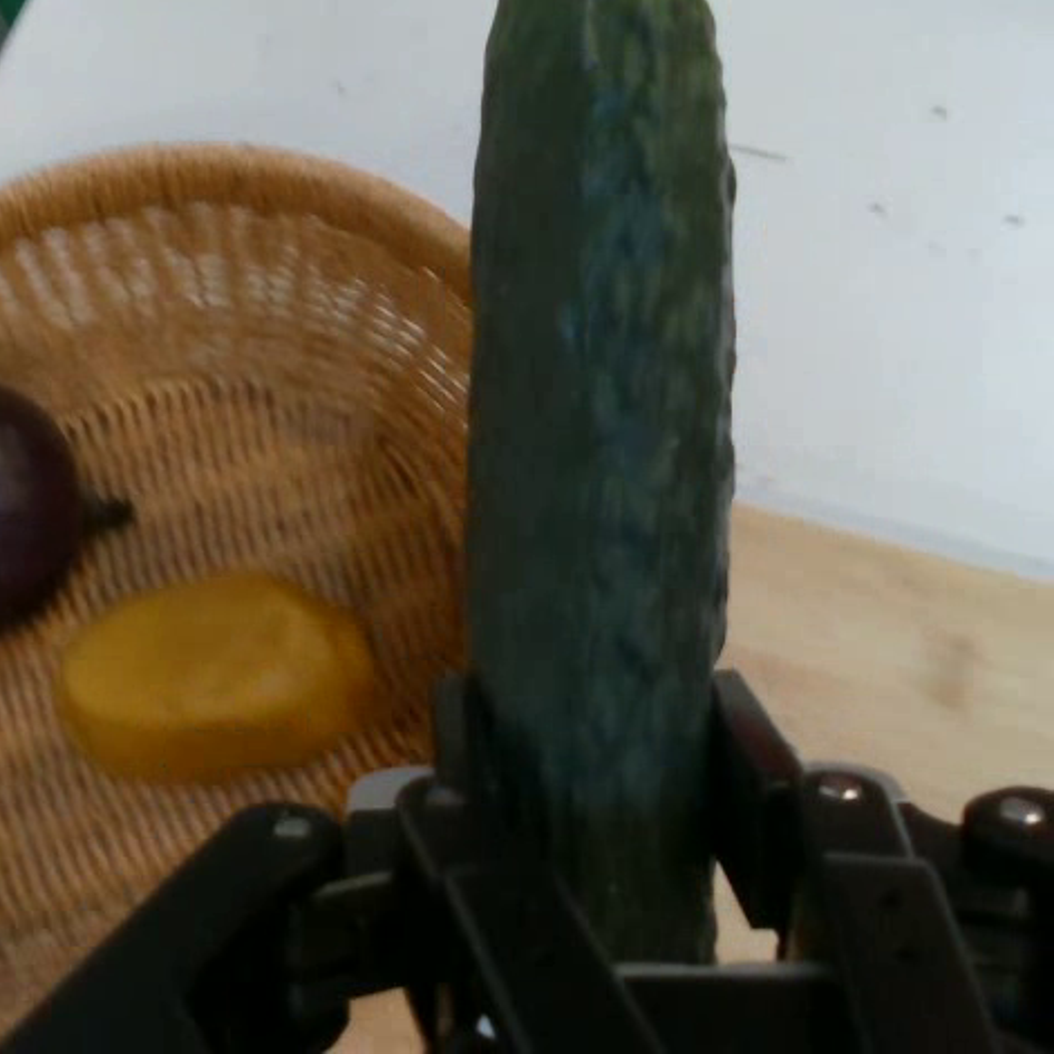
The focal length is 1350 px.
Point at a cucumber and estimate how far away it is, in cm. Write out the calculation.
Location: (603, 354)
Edge pixels: (470, 466), (732, 472)
Size in the image = sqrt((732 - 470)^2 + (472 - 466)^2) = 262 px
True size ≈ 3.1 cm
Depth = focal length * true size / size in the image = 1350 * 3.1 / 262 = 16.0 cm
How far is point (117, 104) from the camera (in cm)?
52.7
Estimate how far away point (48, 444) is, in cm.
40.3
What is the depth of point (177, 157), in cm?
40.7
